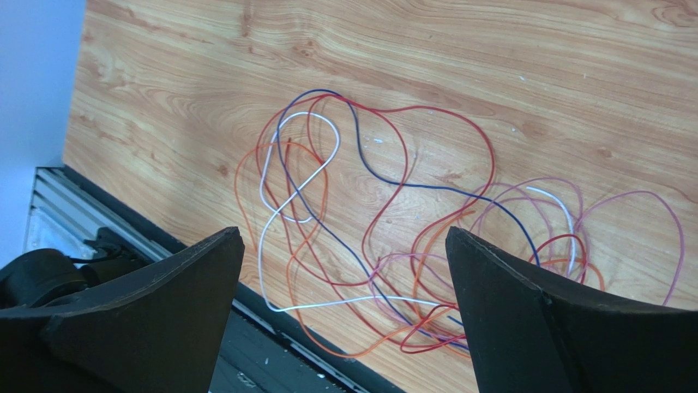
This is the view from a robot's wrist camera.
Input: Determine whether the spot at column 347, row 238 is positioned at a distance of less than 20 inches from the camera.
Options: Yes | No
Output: Yes
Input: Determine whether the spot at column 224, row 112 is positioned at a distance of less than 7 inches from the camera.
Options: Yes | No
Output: No
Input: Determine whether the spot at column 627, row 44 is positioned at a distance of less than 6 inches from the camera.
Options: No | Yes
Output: No
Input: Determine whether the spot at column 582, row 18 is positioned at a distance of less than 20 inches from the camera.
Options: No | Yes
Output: Yes
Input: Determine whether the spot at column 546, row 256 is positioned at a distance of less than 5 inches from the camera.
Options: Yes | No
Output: No
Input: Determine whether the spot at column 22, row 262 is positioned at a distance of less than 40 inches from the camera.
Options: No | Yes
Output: Yes
